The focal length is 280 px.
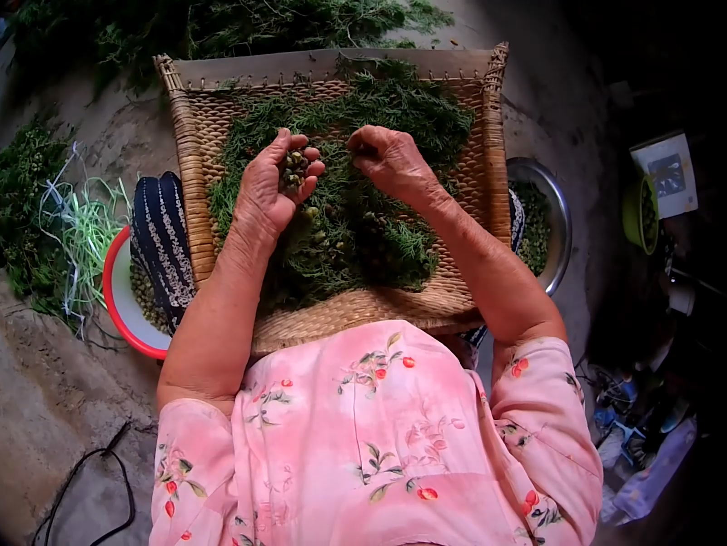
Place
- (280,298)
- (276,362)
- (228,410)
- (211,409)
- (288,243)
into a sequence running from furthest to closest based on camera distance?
(280,298) → (288,243) → (276,362) → (228,410) → (211,409)

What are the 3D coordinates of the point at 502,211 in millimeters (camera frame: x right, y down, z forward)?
(184, -79, 328)

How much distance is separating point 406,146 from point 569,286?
1119mm

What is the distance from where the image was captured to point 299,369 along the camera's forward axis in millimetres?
275

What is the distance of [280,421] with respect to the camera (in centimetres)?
20.8

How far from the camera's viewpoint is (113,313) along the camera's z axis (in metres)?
0.51

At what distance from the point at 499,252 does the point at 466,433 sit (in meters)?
0.18

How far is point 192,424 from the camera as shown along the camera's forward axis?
0.18m

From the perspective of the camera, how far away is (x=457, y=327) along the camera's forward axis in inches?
13.08

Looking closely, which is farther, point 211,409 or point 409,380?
point 409,380

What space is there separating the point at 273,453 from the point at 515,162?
0.82 m

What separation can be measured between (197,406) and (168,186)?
24.6cm

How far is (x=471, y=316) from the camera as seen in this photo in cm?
34.2

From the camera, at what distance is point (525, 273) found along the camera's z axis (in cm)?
26.7

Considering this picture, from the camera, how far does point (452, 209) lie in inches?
11.05

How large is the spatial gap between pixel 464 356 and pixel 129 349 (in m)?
0.94

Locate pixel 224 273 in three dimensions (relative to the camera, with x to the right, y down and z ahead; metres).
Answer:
(-0.136, 0.001, 0.250)

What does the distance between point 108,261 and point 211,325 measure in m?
0.59

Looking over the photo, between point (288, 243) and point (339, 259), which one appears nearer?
point (288, 243)

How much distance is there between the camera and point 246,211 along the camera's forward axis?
0.26 m

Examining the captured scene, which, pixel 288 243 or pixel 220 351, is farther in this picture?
pixel 288 243

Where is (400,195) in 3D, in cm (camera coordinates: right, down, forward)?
(4.0, -8.2, 28.7)

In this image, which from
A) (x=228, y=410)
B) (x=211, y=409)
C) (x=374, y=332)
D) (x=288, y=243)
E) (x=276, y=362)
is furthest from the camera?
(x=288, y=243)
